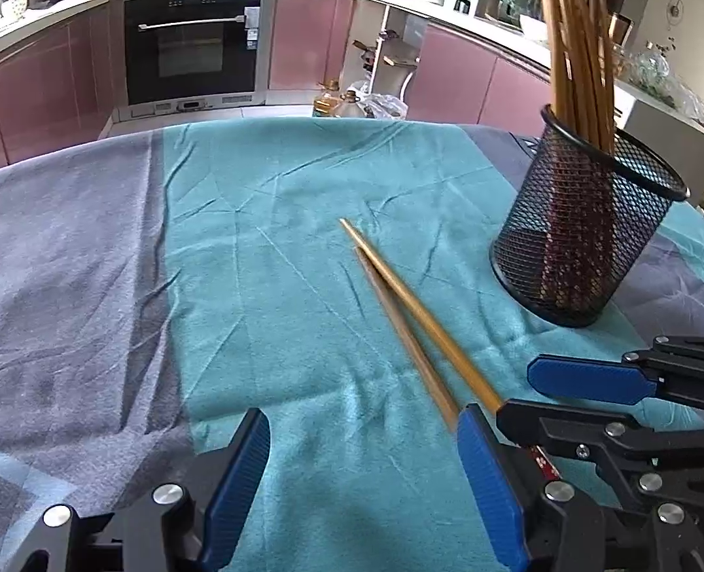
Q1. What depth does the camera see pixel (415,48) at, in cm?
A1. Estimated at 131.4 cm.

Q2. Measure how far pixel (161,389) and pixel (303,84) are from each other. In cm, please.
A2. They're about 235.8 cm apart.

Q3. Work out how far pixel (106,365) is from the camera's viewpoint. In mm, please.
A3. I'd estimate 137 mm.

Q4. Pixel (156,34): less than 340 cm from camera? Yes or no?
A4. Yes

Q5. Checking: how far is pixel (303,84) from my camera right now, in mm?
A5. 2142 mm or so.

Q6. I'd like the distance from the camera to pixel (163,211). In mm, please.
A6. Maybe 207 mm.

